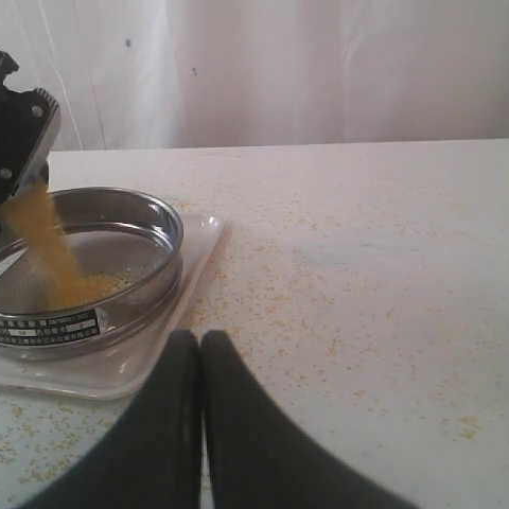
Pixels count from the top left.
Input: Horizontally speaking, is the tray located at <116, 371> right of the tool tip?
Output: no
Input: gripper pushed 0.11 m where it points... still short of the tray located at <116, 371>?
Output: yes
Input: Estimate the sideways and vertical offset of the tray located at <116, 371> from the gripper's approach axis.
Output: 0.051 m left / 0.152 m down
